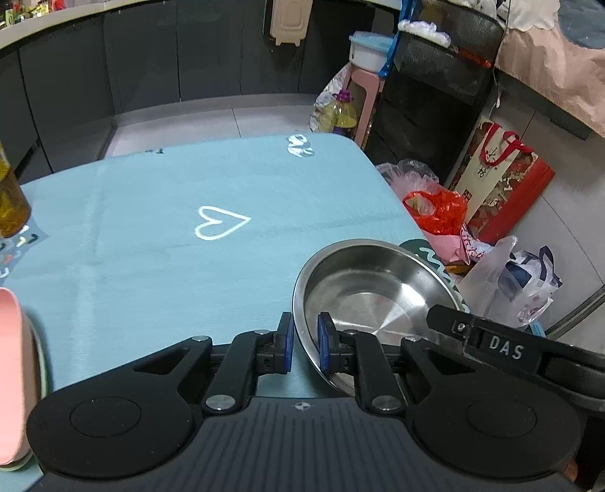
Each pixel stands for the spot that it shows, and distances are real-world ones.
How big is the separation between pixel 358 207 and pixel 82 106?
3.867 ft

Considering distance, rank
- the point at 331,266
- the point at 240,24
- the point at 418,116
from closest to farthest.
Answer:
the point at 331,266
the point at 418,116
the point at 240,24

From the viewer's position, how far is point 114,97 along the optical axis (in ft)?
3.569

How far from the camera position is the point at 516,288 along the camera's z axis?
0.589 metres

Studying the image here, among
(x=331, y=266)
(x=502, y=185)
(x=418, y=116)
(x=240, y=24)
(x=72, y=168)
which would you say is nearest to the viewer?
(x=331, y=266)

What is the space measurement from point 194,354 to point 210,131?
1.421 metres

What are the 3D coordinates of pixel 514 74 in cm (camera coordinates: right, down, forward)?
(63.4, -53.7, 53.6)

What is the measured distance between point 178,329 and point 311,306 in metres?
0.093

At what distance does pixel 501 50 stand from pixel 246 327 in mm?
987

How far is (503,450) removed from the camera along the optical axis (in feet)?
0.118

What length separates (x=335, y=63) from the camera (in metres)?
1.335

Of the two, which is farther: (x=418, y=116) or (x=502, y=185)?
(x=418, y=116)

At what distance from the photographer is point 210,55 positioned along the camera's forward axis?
1.126m

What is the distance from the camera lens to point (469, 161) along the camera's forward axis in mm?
813

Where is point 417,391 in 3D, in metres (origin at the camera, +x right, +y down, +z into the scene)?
(0.034, 0.041, 0.073)

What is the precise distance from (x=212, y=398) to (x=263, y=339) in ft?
0.148

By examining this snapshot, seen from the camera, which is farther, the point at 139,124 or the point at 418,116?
the point at 139,124

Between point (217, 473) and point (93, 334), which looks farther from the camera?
point (93, 334)

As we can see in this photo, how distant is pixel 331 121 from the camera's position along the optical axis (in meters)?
1.050

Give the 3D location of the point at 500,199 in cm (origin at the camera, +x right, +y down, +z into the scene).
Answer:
(60.8, -16.7, 70.8)

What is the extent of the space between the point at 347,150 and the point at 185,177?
0.664ft

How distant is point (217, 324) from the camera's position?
186 millimetres

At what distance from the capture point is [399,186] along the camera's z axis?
829 millimetres
